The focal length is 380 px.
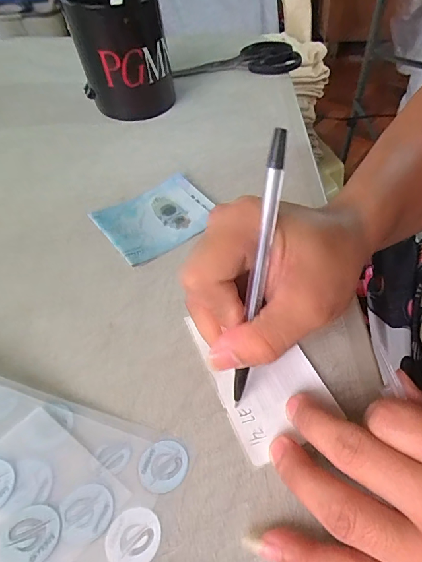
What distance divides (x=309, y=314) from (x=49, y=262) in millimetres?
198

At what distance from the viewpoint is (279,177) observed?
16.7 centimetres

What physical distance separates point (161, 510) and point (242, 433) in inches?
2.04

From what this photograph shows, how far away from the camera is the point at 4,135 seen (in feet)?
1.292

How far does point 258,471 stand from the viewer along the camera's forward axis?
188 mm

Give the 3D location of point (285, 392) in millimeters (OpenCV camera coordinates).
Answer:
(45, 64, 211)

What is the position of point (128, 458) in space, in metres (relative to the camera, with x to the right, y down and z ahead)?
(-0.039, 0.092, 0.202)

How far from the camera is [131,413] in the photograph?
0.216 m

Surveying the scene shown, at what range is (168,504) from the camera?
0.612ft

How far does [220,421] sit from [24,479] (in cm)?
9.7

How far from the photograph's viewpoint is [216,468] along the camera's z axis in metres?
0.192

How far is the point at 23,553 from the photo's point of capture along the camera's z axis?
0.181 m

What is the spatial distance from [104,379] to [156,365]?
0.030m

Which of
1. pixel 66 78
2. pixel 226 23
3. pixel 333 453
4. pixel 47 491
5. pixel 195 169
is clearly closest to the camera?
pixel 333 453

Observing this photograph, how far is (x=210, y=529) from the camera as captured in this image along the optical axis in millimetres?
177

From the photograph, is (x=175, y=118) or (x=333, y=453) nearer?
(x=333, y=453)

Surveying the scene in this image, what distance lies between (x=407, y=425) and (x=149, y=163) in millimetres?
298

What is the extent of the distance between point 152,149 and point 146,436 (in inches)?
10.33

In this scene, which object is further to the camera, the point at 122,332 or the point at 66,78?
the point at 66,78

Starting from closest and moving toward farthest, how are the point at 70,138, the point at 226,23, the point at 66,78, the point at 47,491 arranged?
the point at 47,491 < the point at 70,138 < the point at 66,78 < the point at 226,23

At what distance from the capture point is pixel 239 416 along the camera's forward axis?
207mm

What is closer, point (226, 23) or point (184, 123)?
point (184, 123)

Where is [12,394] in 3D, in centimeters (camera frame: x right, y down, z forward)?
(-10.1, 6.2, 22.1)
